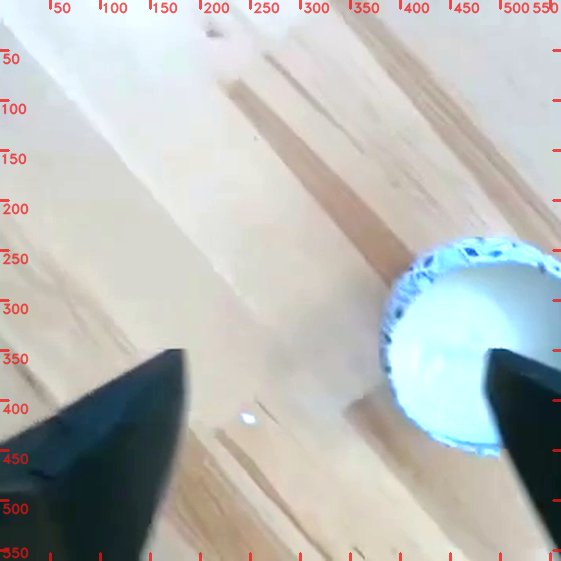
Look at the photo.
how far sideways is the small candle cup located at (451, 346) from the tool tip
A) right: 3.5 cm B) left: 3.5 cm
A
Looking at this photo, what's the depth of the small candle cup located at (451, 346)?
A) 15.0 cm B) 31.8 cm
A
